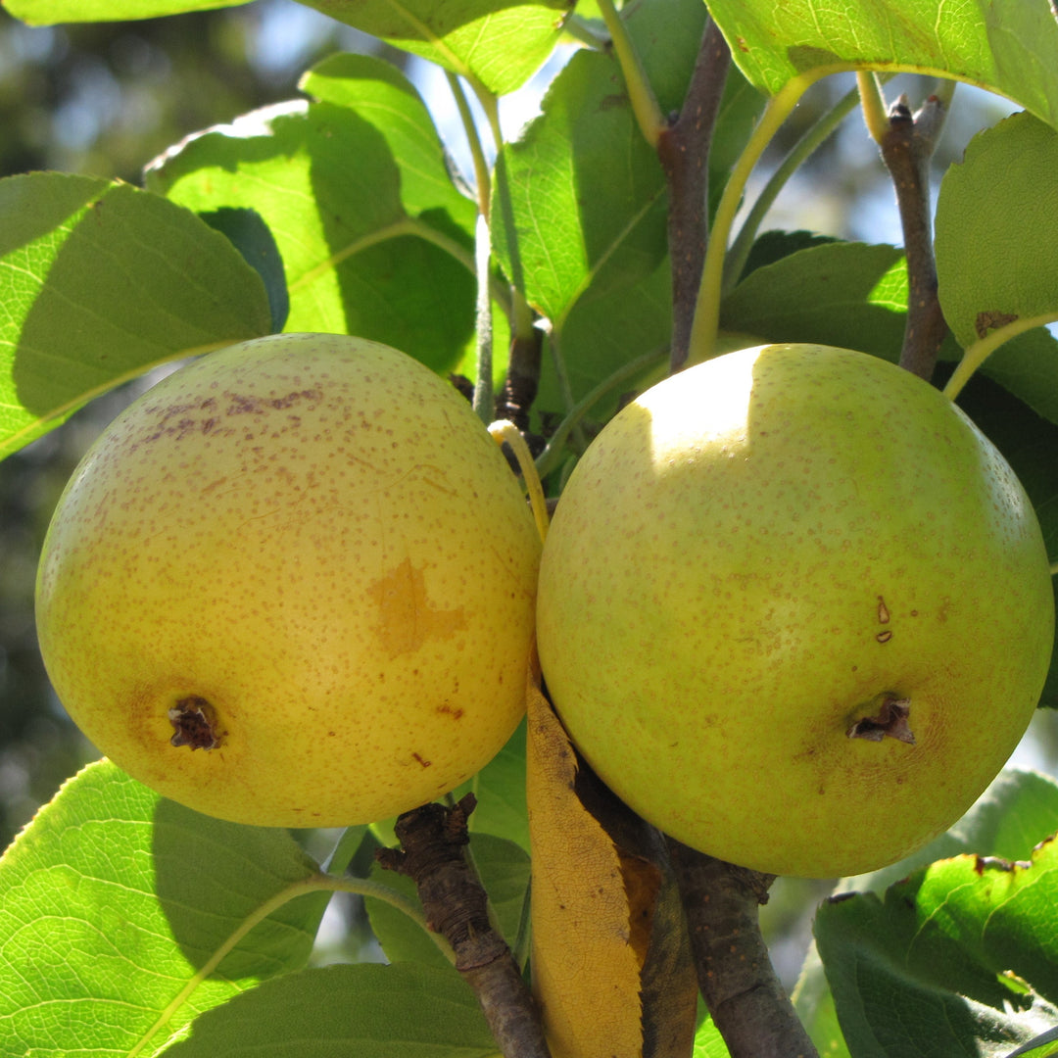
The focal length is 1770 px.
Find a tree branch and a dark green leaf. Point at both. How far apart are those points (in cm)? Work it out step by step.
Tree branch: pixel (692, 183), depth ≈ 29.7 cm
Dark green leaf: pixel (827, 298), depth ≈ 28.5 cm
Gap across the image ≈ 2.9 cm
Depth gap = 29.7 − 28.5 = 1.2 cm
Total distance = √(gap across the image² + depth gap²) = √(2.9² + 1.2²) = 3.1 cm
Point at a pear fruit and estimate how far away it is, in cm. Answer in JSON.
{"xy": [294, 584], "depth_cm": 22.7}
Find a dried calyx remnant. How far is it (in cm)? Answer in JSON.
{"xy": [886, 722], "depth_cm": 21.8}
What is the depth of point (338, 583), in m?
0.23
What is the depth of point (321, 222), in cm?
33.4
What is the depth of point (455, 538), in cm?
23.7
